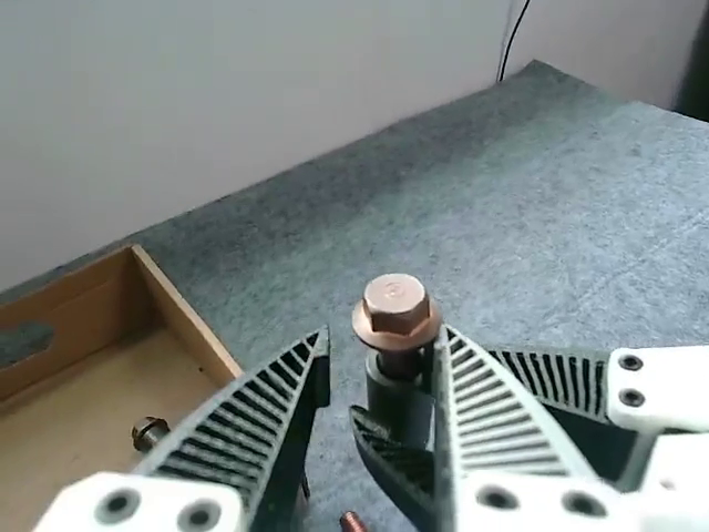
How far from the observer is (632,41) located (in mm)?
766

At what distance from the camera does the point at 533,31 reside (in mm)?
634

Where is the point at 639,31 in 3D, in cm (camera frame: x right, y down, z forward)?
(44.8, -34.7, 76.5)

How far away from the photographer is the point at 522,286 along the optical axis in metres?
0.346

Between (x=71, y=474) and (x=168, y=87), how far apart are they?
296 millimetres

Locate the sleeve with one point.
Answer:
(396, 392)

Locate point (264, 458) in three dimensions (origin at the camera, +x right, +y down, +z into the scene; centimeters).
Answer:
(-1.4, 3.3, 8.5)

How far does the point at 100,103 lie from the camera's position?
386 mm

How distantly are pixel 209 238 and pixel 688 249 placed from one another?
35.9cm

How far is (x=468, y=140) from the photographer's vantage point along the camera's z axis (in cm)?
48.8

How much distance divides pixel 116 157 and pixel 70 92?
64 mm

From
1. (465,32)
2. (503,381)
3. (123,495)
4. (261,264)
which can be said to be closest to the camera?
(123,495)

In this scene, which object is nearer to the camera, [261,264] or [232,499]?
[232,499]

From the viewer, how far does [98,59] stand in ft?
1.205

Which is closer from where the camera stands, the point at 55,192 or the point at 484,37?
the point at 55,192

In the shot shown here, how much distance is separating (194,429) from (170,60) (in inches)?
15.13

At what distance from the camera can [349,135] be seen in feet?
1.798

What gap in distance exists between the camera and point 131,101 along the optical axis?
401 mm
